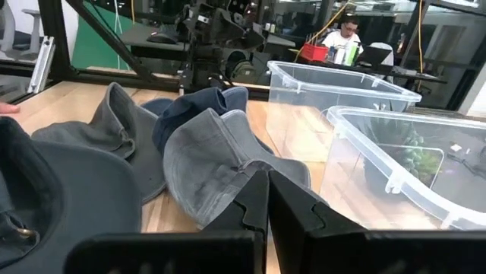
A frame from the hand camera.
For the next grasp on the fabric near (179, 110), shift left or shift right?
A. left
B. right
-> A
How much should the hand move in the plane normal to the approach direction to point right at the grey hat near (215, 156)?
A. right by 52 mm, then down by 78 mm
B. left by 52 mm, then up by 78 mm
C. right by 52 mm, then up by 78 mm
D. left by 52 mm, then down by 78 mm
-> D
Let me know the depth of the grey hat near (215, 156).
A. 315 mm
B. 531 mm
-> A
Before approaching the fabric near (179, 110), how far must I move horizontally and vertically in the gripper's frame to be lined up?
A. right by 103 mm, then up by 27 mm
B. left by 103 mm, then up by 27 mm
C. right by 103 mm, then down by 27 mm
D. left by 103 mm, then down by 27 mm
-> D
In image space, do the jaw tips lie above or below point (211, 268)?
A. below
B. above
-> B
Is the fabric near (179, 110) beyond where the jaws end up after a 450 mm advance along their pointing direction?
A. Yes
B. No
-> B
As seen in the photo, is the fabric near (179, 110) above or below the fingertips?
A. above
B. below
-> A
